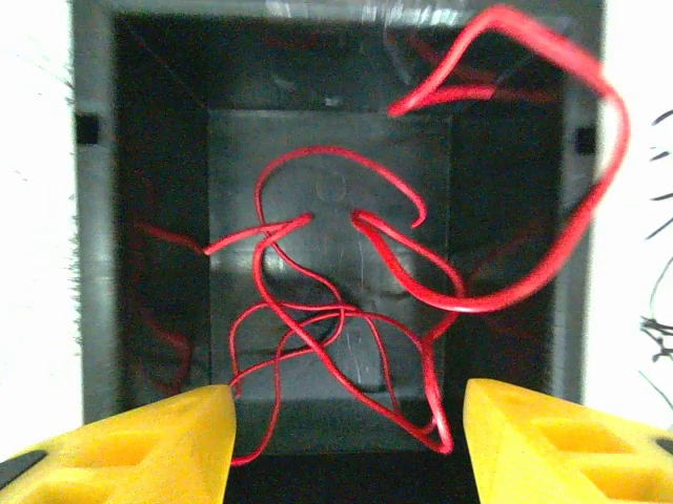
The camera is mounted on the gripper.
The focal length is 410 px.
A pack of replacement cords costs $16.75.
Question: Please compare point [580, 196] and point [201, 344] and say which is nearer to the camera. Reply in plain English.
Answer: When point [580, 196] and point [201, 344] are compared by distance to the camera, the closer is point [580, 196].

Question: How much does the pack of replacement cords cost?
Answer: $16.75

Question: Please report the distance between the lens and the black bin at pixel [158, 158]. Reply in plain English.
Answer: The estimated depth of the black bin at pixel [158, 158] from the camera is 4.4 in.

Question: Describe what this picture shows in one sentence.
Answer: A view down into a dark bin holding tangled red cords, with two yellow gripper fingers at the bottom edge of the picture.

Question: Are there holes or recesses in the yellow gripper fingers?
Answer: Yes, there are.

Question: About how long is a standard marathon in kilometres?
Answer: About 42.2 kilometres

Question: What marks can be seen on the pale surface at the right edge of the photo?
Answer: There are several thin, dark, curved lines on it.

